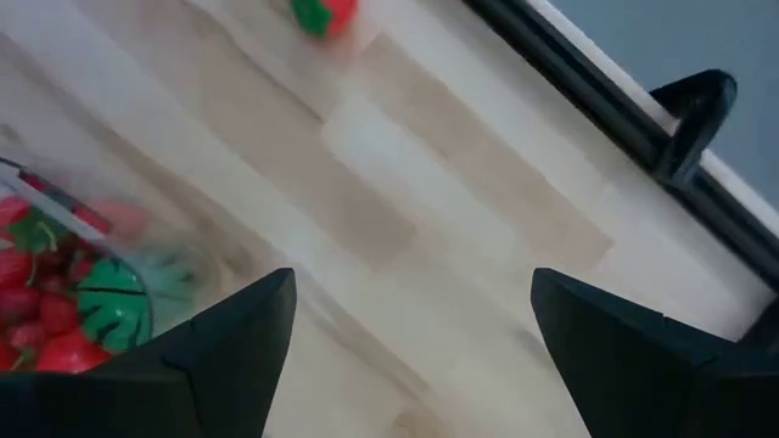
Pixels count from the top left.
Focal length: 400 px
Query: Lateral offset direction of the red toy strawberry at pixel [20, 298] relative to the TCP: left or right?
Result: Left
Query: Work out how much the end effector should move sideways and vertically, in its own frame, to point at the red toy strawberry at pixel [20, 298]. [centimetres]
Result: Left 22.5 centimetres, then down 6.9 centimetres
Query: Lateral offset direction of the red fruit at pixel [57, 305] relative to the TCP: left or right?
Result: Left
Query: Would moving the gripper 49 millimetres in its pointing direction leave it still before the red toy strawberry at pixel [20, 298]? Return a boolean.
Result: True
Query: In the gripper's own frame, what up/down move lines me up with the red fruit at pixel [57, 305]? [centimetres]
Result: Down 7.2 centimetres
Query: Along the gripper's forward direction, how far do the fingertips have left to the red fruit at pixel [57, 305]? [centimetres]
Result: Approx. 9.8 centimetres
